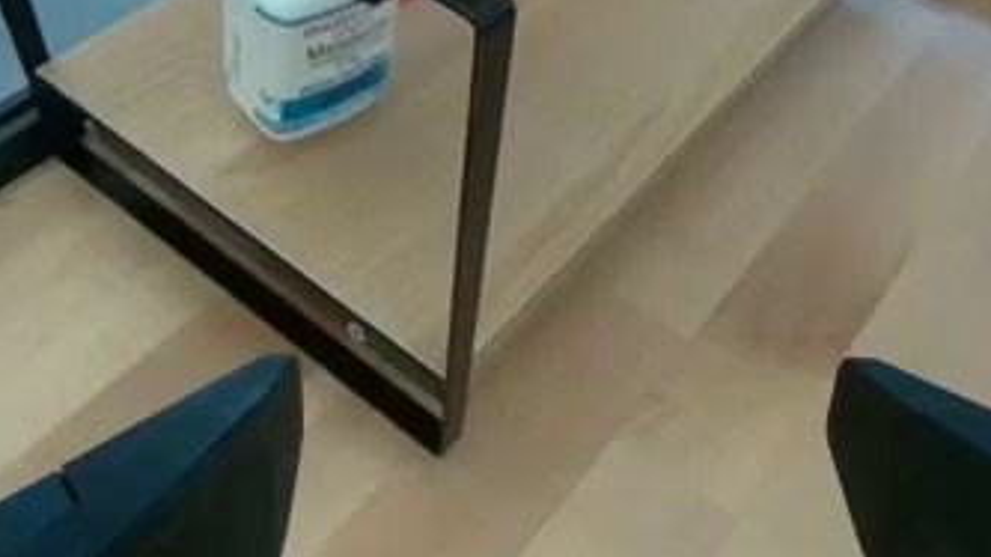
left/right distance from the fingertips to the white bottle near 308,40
Left: 6.5 cm.
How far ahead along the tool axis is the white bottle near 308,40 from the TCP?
21.3 cm.
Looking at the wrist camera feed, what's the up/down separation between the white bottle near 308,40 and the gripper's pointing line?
Up: 1.3 cm.
